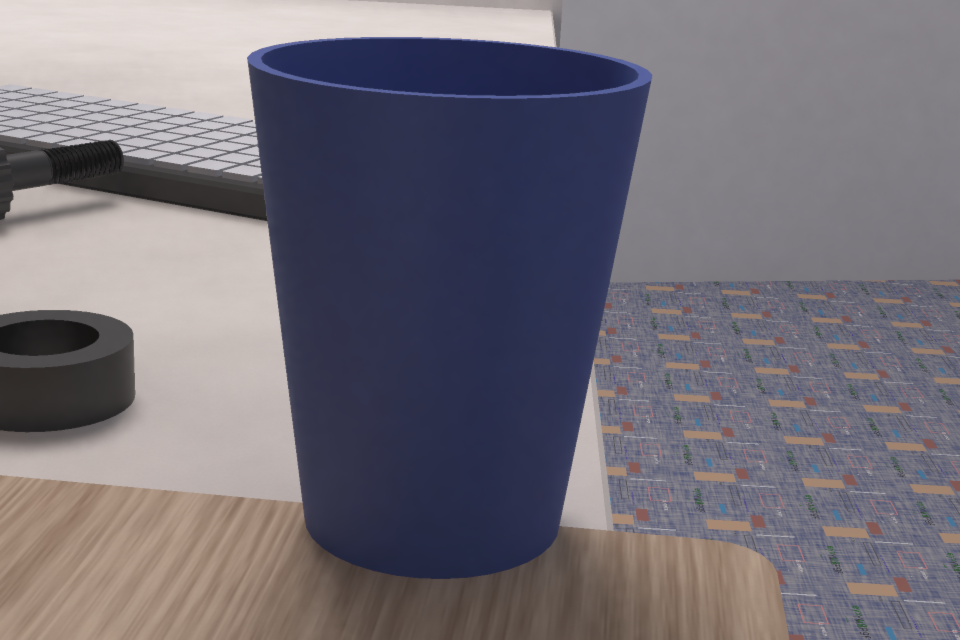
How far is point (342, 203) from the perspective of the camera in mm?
293

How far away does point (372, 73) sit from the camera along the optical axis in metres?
0.357

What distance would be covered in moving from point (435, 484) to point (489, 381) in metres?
0.027

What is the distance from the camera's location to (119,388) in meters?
0.411

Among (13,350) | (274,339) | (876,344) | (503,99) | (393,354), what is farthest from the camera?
(876,344)

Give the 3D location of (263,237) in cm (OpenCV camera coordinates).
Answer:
(-9.1, -3.5, 60.2)

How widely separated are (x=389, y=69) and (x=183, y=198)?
0.997 feet

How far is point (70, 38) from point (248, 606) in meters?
0.920

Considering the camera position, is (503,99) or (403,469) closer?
(503,99)

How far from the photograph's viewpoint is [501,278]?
0.297 metres

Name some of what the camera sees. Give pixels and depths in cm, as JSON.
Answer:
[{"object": "cup", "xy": [441, 283], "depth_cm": 29.5}]

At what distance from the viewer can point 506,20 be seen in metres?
1.404

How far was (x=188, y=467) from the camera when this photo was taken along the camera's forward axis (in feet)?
1.248

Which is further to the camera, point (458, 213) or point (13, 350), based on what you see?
point (13, 350)

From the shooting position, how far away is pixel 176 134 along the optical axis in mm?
713

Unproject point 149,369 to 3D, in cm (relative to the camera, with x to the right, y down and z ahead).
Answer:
(-10.3, 1.5, 44.8)

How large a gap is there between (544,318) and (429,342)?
0.083ft

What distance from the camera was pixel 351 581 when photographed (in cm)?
32.3
